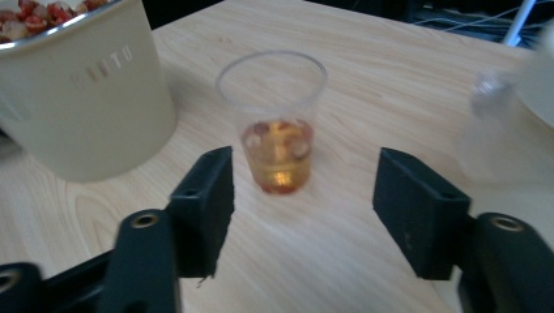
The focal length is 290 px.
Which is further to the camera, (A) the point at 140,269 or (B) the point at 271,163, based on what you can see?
(B) the point at 271,163

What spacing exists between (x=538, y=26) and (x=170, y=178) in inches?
81.77

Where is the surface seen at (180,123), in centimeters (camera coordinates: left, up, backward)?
(10.4, 3.6, -30.9)

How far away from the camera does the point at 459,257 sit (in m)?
0.071

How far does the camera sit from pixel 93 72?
0.204 m

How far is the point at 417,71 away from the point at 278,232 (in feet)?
0.865

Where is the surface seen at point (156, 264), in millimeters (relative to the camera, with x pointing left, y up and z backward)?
(23, -21, -54)

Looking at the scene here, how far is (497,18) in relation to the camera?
1627mm

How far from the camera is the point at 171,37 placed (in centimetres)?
47.3

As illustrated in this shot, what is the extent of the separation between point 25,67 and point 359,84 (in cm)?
29.7

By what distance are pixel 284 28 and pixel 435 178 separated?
436 mm

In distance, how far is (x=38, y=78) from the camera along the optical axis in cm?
18.4

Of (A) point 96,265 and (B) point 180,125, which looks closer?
(A) point 96,265

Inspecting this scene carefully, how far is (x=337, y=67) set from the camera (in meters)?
0.359

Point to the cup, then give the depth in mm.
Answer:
(277, 131), 178 mm

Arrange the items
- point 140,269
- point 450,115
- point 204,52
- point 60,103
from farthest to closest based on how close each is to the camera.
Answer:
1. point 204,52
2. point 450,115
3. point 60,103
4. point 140,269

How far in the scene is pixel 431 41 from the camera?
384mm

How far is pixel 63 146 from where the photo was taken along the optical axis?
0.225 metres
